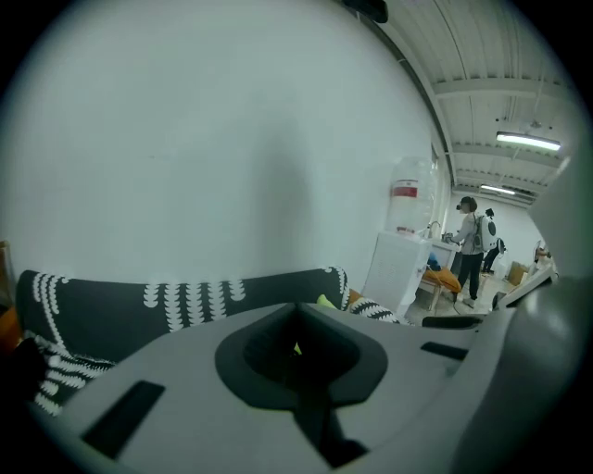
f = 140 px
Operator: is point (186,218) closer than 6 in to the camera
Robot: nope
Operator: What's the spatial distance between point (295,180) and point (186,218)? (in inches)
Robot: 14.6 in
Operator: Work out how far point (304,182) is from the camera's viewpoint. (in inches)
Robot: 19.9 in
Operator: Would you say point (215,308) is behind point (323,106), depth-wise, from the camera's view?
Robot: nope
